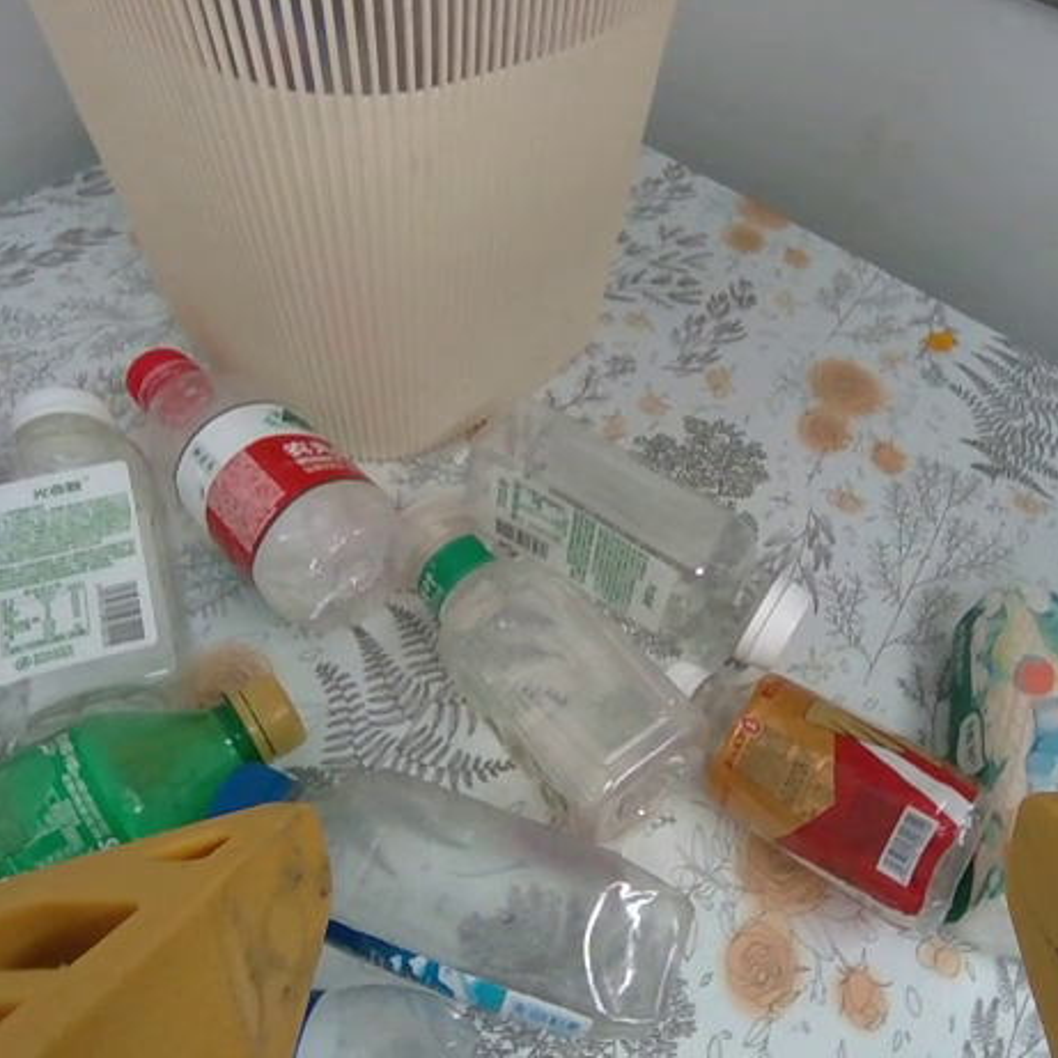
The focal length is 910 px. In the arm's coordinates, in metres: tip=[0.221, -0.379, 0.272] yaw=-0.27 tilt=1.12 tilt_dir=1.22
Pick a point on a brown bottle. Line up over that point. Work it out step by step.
Brown bottle: at (848, 797)
Going straight down, the gripper lands: below the image
Offset right in the image: about 0.098 m
Offset up in the image: about 0.087 m
Image right, in the arm's axes = (cos(yaw), sin(yaw)) = (cos(-0.27), sin(-0.27)) = (0.964, -0.267)
Image up, in the arm's axes = (-sin(yaw), cos(yaw)) = (0.267, 0.964)
Move = offset right * image right + offset up * image up = 0.098 * (0.964, -0.267) + 0.087 * (0.267, 0.964) = (0.118, 0.058) m
New position = tip + move = (0.221, -0.379) + (0.118, 0.058) = (0.339, -0.321) m
Distance to move = sqrt(0.118^2 + 0.058^2) = 0.131 m
Lined up before moving (within 0.02 m)? 0.131 >= 0.02, so no
